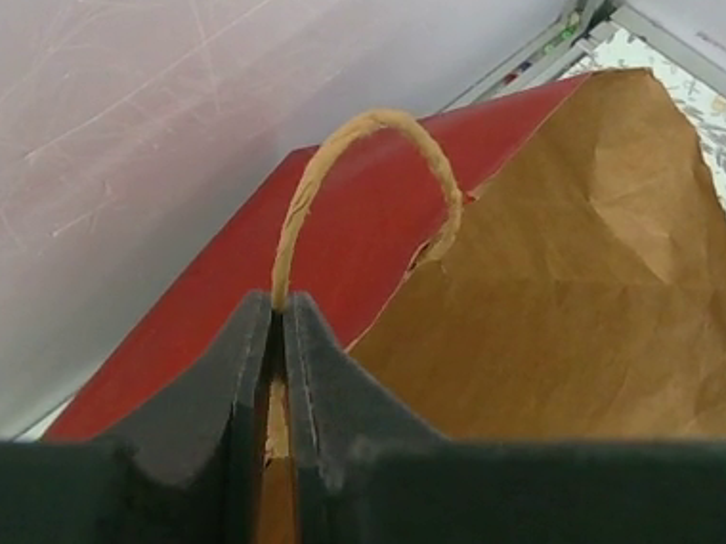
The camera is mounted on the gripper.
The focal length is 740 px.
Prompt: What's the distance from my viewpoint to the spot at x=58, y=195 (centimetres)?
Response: approximately 35.3 centimetres

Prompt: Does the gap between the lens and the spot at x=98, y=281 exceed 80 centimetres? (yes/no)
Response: no

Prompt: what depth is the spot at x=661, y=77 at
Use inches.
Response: approximately 24.6 inches

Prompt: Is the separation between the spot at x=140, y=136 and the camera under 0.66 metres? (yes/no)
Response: yes

